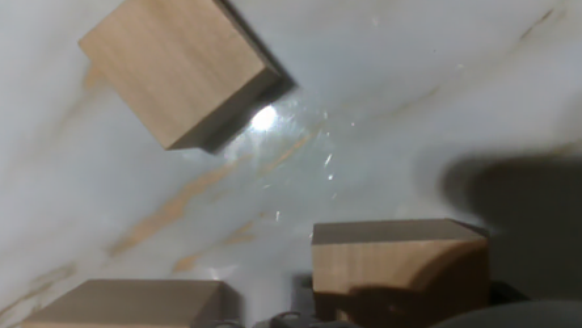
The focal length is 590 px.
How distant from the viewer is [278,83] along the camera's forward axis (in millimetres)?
257

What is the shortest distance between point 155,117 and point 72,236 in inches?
3.45

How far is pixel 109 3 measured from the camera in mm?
262

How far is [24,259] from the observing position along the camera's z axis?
269 millimetres

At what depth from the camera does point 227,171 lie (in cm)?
26.0

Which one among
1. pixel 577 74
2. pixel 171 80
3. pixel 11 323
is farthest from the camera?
pixel 11 323

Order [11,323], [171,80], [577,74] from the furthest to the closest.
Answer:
[11,323]
[577,74]
[171,80]

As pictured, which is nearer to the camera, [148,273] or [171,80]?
[171,80]

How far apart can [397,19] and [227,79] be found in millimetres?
86

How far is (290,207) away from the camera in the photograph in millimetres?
259

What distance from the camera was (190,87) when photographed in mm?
211

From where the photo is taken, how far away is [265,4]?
25.6 cm

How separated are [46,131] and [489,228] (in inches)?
7.82

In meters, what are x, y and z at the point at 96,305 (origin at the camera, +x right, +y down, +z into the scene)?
(-0.075, 0.054, 0.230)

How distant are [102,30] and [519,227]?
185 millimetres

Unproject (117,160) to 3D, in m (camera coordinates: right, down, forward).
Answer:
(-0.077, -0.001, 0.264)

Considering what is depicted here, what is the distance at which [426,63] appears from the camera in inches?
9.92

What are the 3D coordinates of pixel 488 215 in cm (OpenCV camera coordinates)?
(8.4, 2.2, 25.3)

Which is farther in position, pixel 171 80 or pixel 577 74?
pixel 577 74

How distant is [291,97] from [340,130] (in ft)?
0.083

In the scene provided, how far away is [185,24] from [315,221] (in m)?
0.101

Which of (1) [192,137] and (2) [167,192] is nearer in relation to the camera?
(1) [192,137]

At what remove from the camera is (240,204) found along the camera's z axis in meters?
0.261
